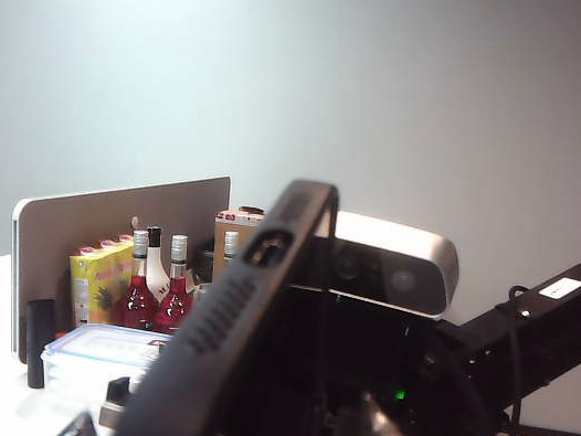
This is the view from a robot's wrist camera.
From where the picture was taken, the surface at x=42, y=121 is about 2.5 m away.
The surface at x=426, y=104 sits 2.1 m from the camera.
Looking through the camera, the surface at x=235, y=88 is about 2.2 m away.
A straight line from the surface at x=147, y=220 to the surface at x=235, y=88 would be 1.1 m long.
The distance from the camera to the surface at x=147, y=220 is 1.3 m.
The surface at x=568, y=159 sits 2.0 m from the camera.
